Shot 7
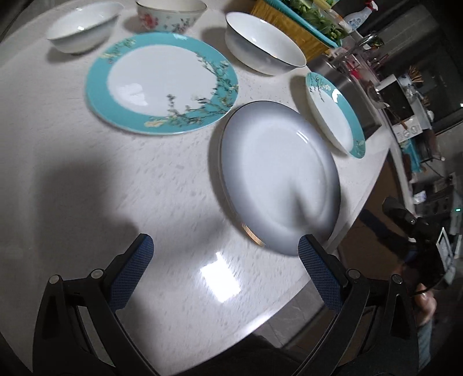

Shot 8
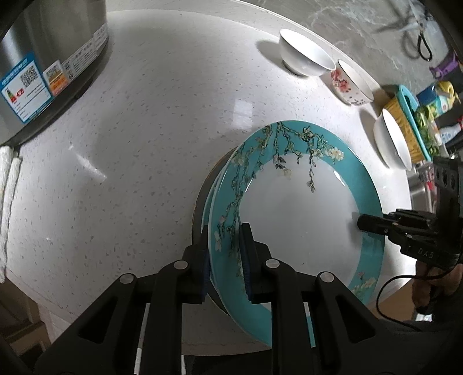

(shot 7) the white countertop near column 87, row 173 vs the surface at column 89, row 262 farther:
the white countertop near column 87, row 173
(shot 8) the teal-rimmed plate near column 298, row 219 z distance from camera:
18 centimetres
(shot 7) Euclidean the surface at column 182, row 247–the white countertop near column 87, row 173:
15 centimetres
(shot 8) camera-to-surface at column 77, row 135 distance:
18 centimetres
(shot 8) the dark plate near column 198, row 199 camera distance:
20 centimetres
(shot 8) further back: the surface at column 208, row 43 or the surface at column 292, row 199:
the surface at column 208, row 43
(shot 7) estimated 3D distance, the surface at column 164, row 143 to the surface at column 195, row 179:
6 centimetres
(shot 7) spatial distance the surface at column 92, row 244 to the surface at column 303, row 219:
31 centimetres
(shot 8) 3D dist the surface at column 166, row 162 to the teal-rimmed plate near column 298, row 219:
16 centimetres
